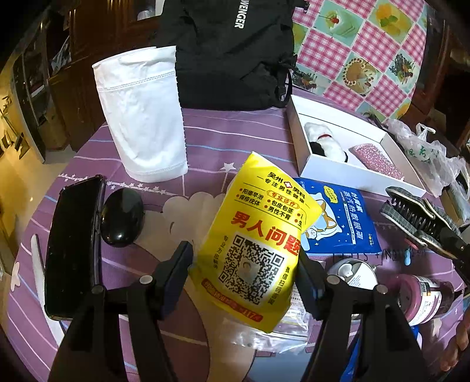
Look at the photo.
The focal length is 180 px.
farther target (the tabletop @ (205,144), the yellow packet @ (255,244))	the tabletop
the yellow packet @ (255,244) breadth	54 mm
